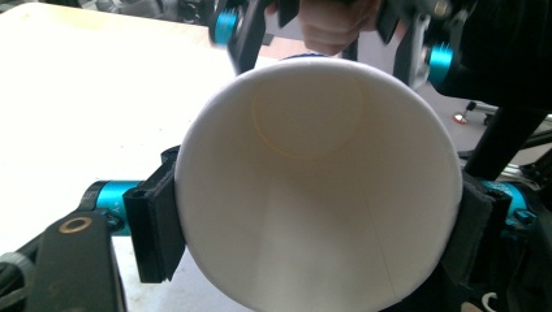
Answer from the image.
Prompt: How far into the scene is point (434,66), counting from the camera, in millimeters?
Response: 129 mm

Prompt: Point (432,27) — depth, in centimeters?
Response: 13.3 cm

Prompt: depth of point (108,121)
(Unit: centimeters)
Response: 31.2 cm

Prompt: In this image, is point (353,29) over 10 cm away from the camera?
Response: Yes

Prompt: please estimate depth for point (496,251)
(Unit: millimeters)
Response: 62 mm

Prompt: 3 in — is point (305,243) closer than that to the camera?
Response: No

